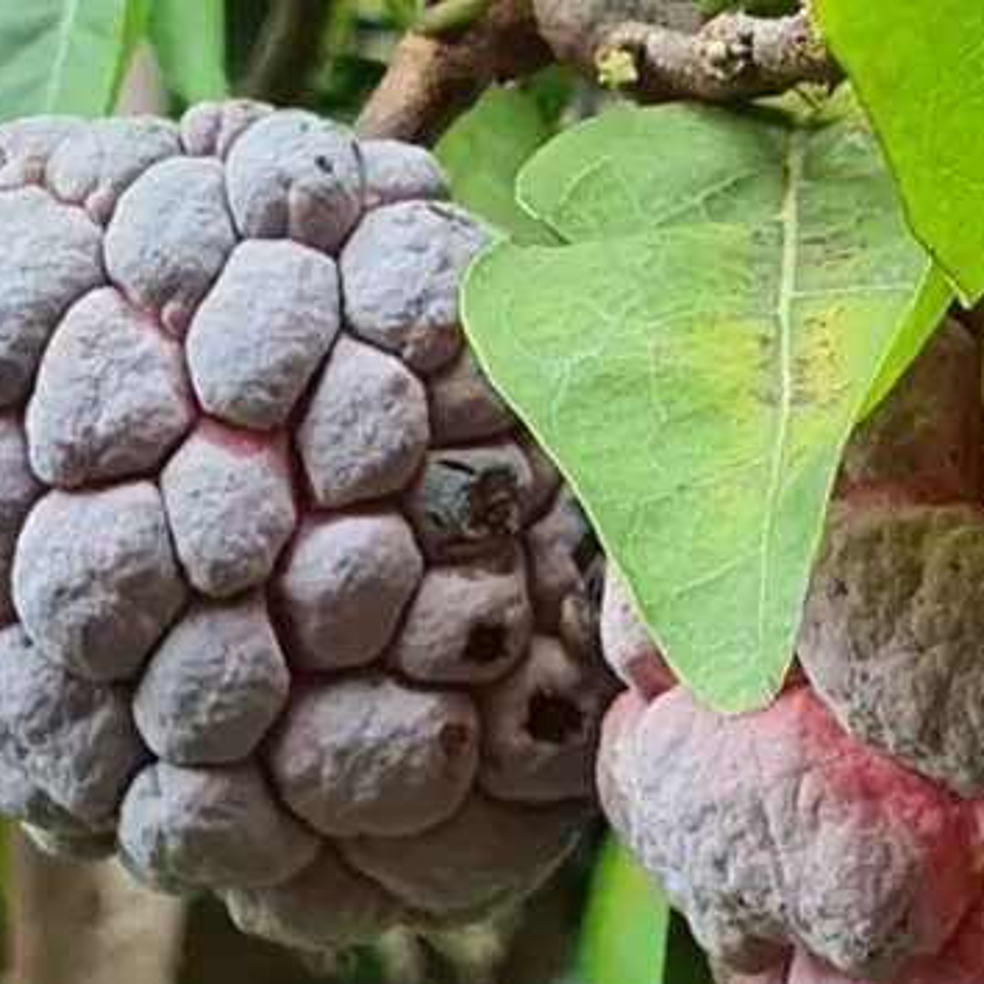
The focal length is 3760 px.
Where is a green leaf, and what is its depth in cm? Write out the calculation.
Position in the image: (707, 357)
Endpoints: (701, 107), (712, 707)
Span in the image = √((712 − 701)² + (707 − 107)²) = 600 px
Physical span ≈ 4.9 cm
Distance from the camera = focal length × physical span / span in the image = 3760 × 4.9 / 600 = 30.7 cm
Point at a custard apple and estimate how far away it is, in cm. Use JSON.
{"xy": [204, 518], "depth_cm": 33.4}
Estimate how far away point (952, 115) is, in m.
0.273
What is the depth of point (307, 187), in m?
0.346
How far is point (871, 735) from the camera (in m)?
0.307
